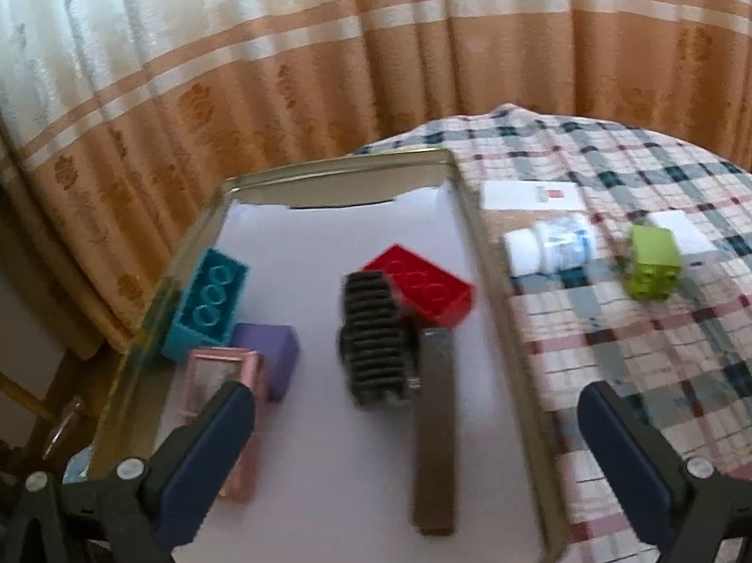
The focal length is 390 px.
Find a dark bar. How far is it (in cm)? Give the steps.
Pixel: (436, 425)
Edges: (414, 432), (457, 432)
Size in pixels = 457 - 414 = 43 px
Real size ~ 1.7 cm
Distance = focal length * real size / size in pixels = 390 * 1.7 / 43 = 15.4 cm
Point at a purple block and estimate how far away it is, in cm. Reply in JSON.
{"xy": [269, 355], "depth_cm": 19.3}
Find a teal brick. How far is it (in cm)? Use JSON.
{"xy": [207, 304], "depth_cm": 19.7}
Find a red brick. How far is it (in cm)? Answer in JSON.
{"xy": [426, 288], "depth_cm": 21.7}
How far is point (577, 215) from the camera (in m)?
0.24
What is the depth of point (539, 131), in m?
0.39
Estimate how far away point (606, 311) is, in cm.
22.3
